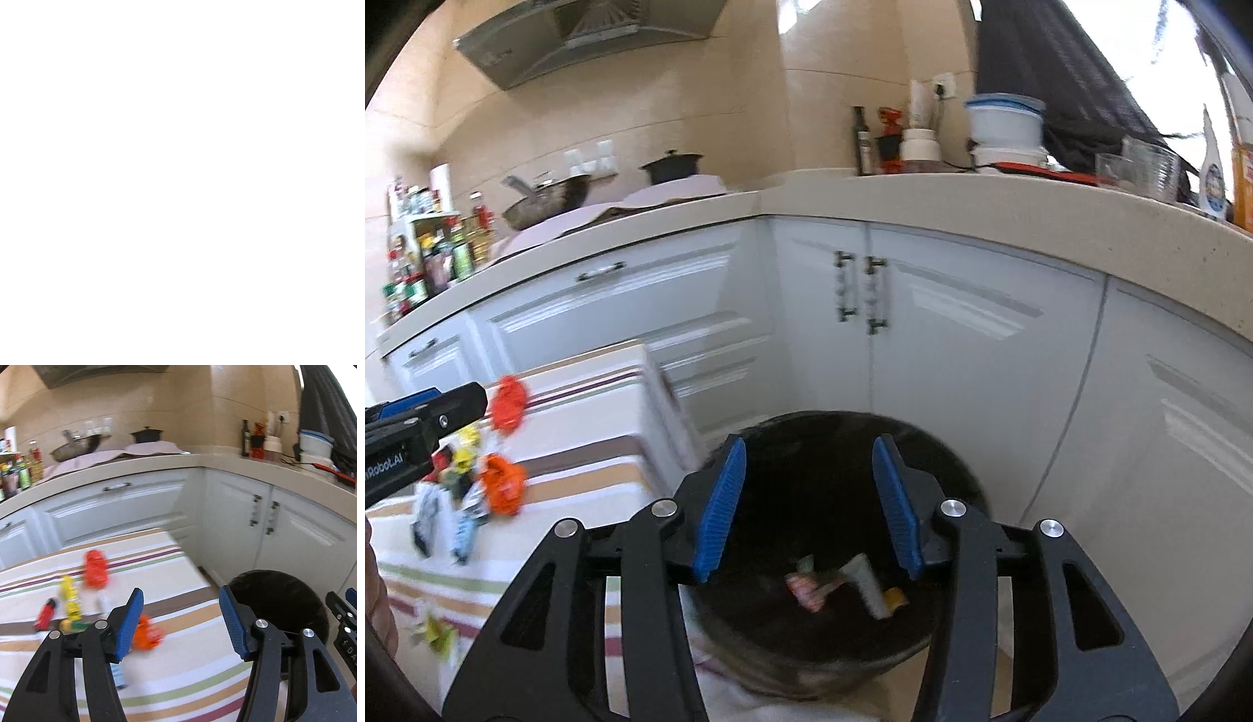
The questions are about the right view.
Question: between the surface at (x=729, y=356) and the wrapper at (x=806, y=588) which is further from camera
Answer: The surface at (x=729, y=356).

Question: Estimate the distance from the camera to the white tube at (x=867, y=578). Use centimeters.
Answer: 33.3 cm.

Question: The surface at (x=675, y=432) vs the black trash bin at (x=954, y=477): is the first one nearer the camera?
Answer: No.

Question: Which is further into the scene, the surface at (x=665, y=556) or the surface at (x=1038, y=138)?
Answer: The surface at (x=1038, y=138).

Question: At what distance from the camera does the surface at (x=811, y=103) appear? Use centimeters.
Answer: 74.7 cm.

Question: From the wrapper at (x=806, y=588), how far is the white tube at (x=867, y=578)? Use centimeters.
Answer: 7.0 cm.

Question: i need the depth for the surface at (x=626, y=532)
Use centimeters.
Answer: 6.3 cm.

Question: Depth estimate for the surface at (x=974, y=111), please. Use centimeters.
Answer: 52.2 cm.

